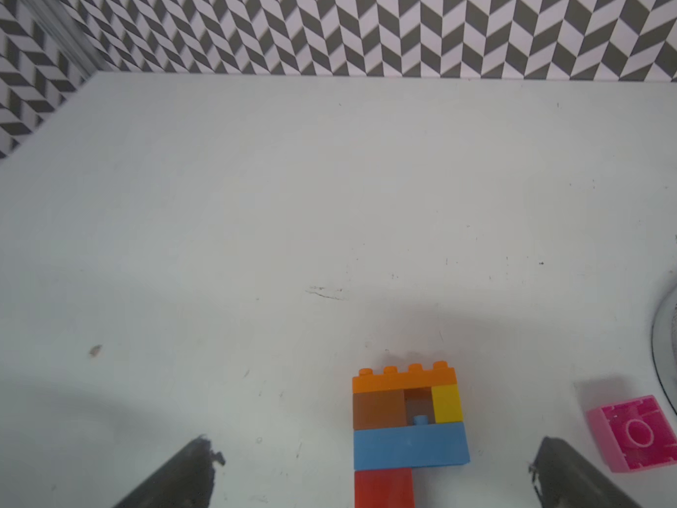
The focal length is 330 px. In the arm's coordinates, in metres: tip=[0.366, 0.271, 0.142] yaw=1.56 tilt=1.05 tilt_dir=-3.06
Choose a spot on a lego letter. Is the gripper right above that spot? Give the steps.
Lego letter: pixel (407, 442)
Going straight down, the gripper lands at: (397, 474)
Error right in the image ≈ 0.007 m
Error up in the image ≈ 0.013 m
Image right, in the arm's axes = (cos(yaw), sin(yaw)) = (cos(1.56), sin(1.56)) = (0.011, 1.000)
Image up, in the arm's axes = (-sin(yaw), cos(yaw)) = (-1.000, 0.011)
Move = error right * image right + error up * image up = 0.007 * (0.011, 1.000) + 0.013 * (-1.000, 0.011) = (-0.013, 0.007) m
Goal = tip + move = (0.366, 0.271) + (-0.013, 0.007) = (0.353, 0.278) m
Length of the move = sqrt((-0.013)^2 + 0.007^2) = 0.015 m
Lined up (within 0.02 m)? 0.015 < 0.02, so yes
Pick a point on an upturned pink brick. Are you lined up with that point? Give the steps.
Upturned pink brick: pixel (637, 434)
Going straight down, the gripper lands at: (397, 474)
Error right in the image ≈ 0.131 m
Error up in the image ≈ 0.017 m
Image right, in the arm's axes = (cos(yaw), sin(yaw)) = (cos(1.56), sin(1.56)) = (0.011, 1.000)
Image up, in the arm's axes = (-sin(yaw), cos(yaw)) = (-1.000, 0.011)
Move = error right * image right + error up * image up = 0.131 * (0.011, 1.000) + 0.017 * (-1.000, 0.011) = (-0.016, 0.131) m
Goal = tip + move = (0.366, 0.271) + (-0.016, 0.131) = (0.350, 0.402) m
Length of the move = sqrt((-0.016)^2 + 0.131^2) = 0.132 m
Lined up (within 0.02 m)? 0.132 >= 0.02, so no
